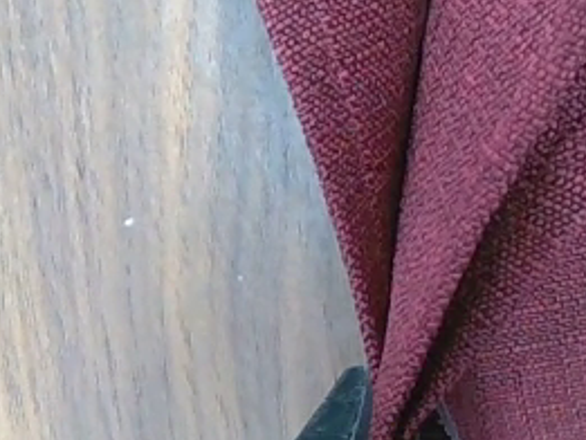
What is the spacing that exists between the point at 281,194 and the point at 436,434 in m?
0.066

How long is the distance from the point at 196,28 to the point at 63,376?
2.90 inches

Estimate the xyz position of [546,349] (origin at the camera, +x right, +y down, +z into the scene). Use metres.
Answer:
(0.043, 0.022, 0.143)

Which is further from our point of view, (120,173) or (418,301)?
(120,173)

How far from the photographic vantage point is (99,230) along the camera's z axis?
17.8cm

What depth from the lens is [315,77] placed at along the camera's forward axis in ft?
0.381

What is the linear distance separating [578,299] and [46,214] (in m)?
0.104

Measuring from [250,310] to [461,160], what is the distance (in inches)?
3.05

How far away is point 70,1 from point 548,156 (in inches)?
4.47

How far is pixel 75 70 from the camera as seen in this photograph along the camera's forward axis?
177 mm

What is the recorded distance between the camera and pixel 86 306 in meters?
0.180

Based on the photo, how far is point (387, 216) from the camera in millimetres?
120

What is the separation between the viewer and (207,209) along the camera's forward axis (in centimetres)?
17.0

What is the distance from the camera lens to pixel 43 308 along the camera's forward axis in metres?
0.184

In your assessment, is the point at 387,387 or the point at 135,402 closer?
the point at 387,387

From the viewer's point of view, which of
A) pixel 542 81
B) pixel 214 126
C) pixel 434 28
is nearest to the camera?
pixel 542 81

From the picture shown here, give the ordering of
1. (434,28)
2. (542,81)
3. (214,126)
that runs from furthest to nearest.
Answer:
1. (214,126)
2. (434,28)
3. (542,81)

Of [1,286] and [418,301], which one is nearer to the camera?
[418,301]

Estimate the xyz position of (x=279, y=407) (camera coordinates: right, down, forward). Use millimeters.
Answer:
(-2, 36, 168)

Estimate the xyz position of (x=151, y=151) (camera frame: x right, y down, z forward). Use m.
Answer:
(-0.026, -0.013, 0.173)

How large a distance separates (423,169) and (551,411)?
59 mm

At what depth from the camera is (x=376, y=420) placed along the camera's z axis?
0.111 meters

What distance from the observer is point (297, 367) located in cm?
16.6
